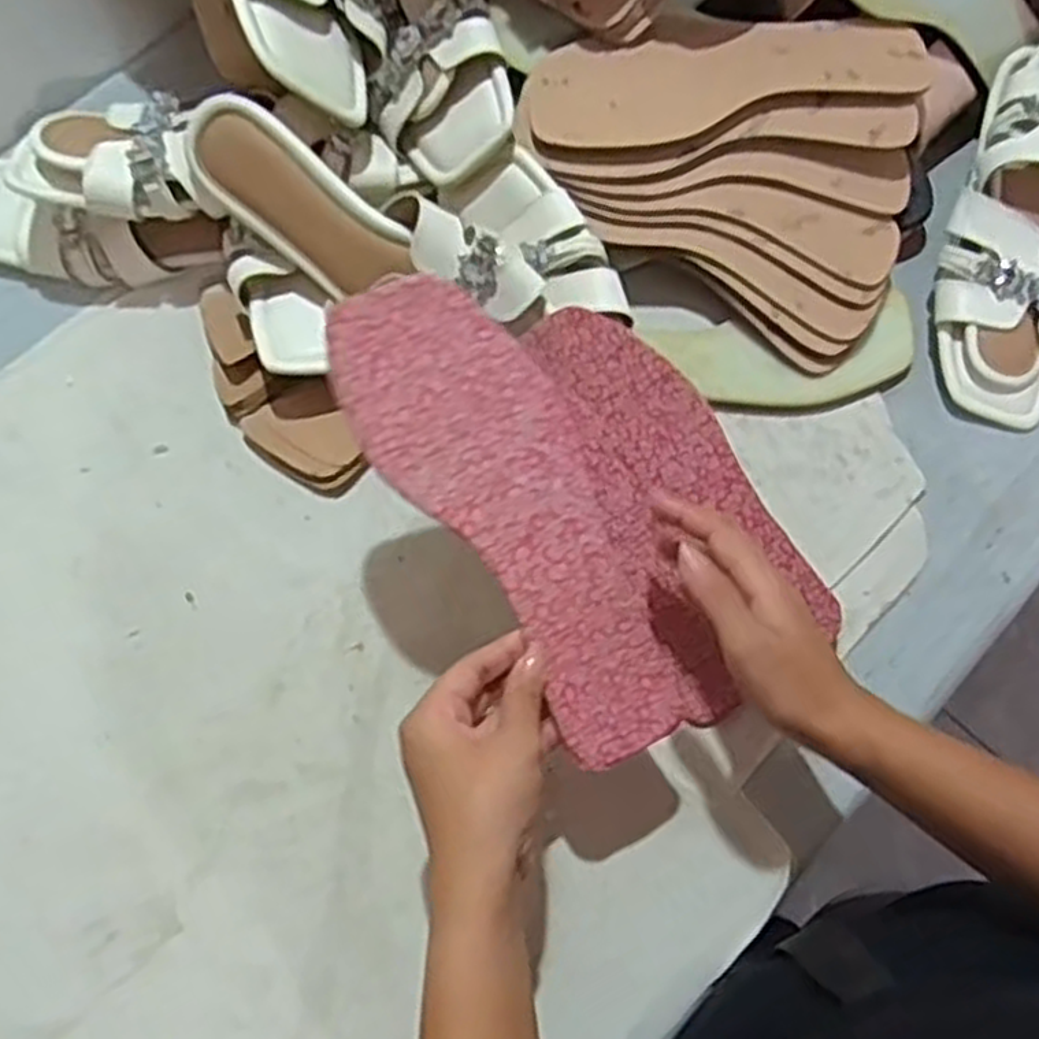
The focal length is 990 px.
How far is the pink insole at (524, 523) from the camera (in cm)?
46.1
